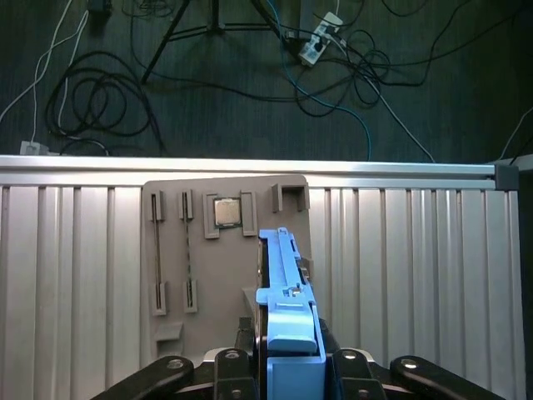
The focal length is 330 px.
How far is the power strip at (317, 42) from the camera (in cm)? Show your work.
Physical span: about 24.6 cm
Opposite edges: (303, 63), (336, 16)
Span in the image = sqrt((336 - 303)^2 + (63 - 16)^2) = 57 px
Distance from the camera = focal length * physical span / span in the image = 330 * 24.6 / 57 = 142.4 cm
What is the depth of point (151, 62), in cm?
121.1
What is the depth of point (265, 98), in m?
1.32
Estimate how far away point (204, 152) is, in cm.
126.8
